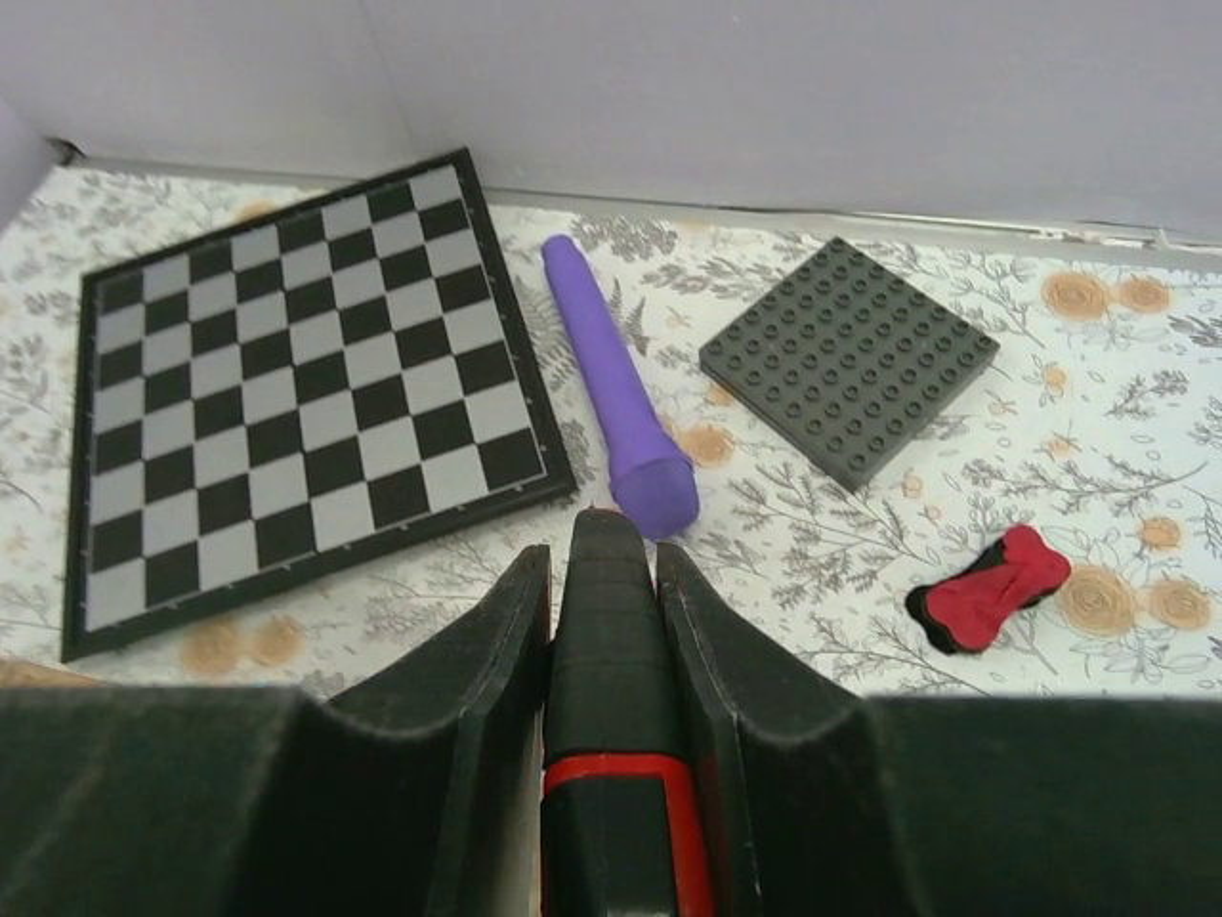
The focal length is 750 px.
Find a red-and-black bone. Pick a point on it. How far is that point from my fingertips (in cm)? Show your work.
Where the fingertips would meet: pixel (604, 563), depth ≈ 14.9 cm
Red-and-black bone: pixel (965, 610), depth ≈ 37.7 cm
Forward = object depth − fingertip depth = 37.7 − 14.9 = 22.8 cm
Right of the fingertips ≈ 18.0 cm
Down from the fingertips ≈ 5.3 cm
Distance = √(forward² + right² + down²) = √(22.8² + 18.0² + 5.3²) = 29.5 cm
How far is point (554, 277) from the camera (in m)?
0.506
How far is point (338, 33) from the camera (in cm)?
51.8
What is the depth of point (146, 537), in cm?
45.9
